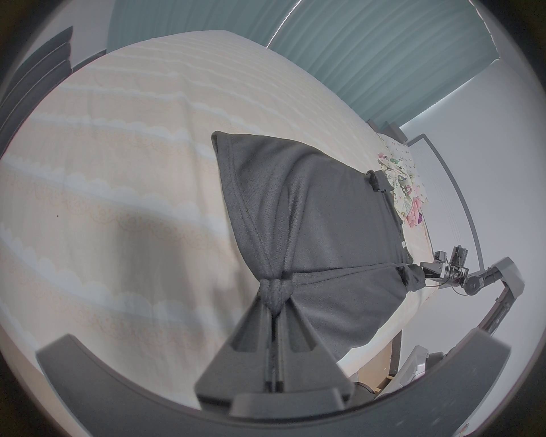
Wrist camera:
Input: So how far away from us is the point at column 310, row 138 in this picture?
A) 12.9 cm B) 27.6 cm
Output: B
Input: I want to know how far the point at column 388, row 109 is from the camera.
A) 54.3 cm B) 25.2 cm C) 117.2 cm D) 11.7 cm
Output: C
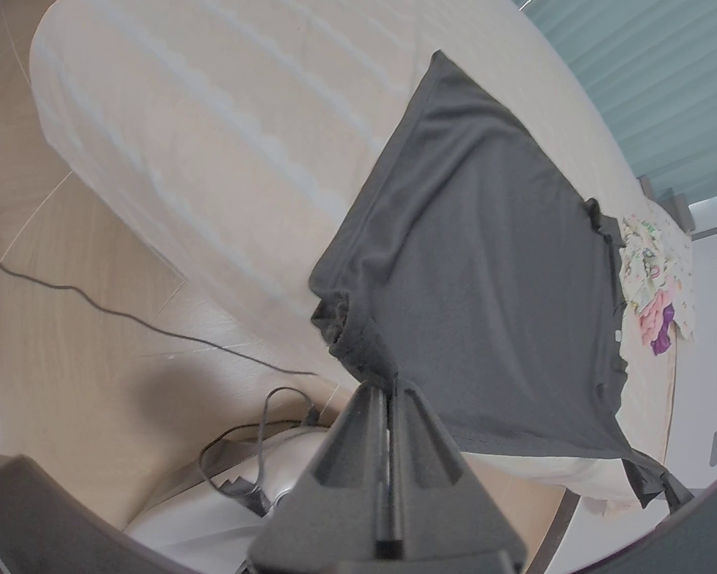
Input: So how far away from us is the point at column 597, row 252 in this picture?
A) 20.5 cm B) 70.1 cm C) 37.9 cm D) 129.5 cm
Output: C
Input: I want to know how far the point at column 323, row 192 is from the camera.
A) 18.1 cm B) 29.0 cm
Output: A
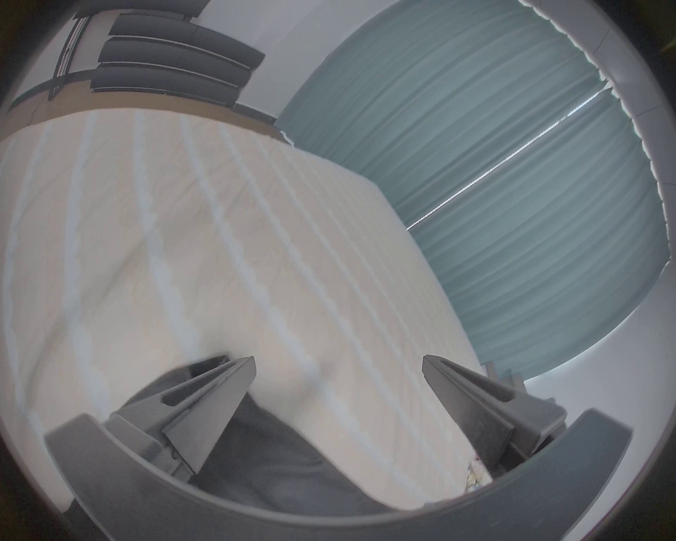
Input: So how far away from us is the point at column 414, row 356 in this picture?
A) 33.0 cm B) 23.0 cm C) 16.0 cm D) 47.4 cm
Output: A
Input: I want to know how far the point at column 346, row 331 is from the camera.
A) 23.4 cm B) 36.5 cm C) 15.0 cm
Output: A
